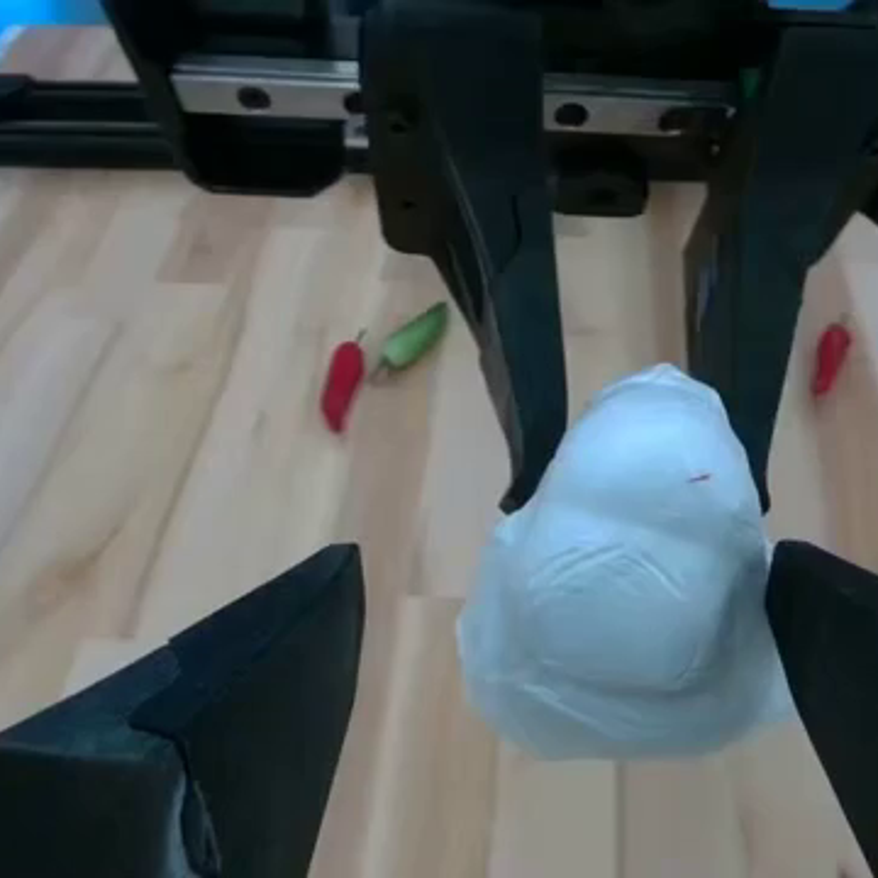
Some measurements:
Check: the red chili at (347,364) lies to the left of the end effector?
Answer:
Yes
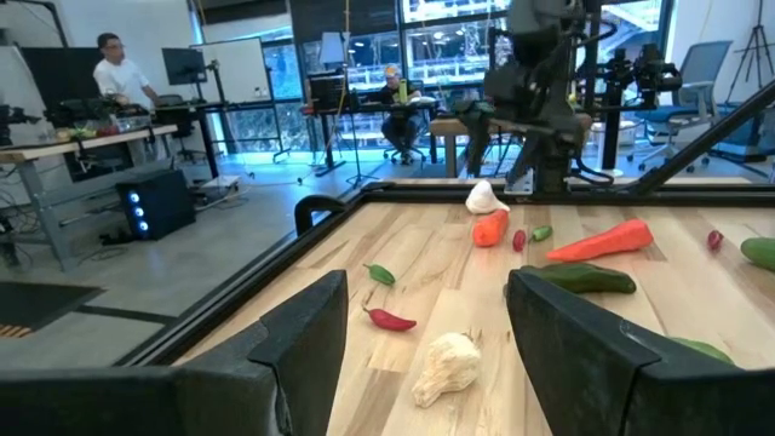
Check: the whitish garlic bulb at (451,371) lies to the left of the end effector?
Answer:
No
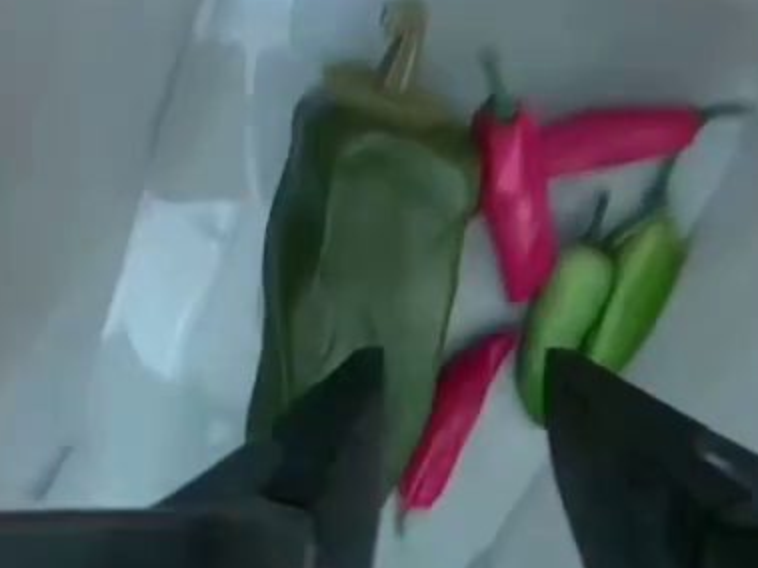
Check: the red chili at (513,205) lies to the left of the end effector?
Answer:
No
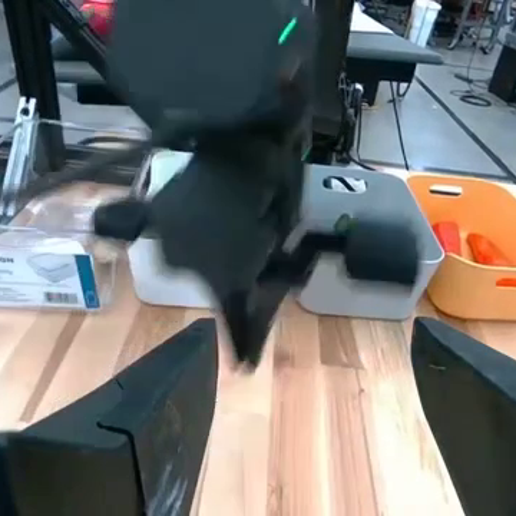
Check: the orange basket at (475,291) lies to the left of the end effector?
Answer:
No
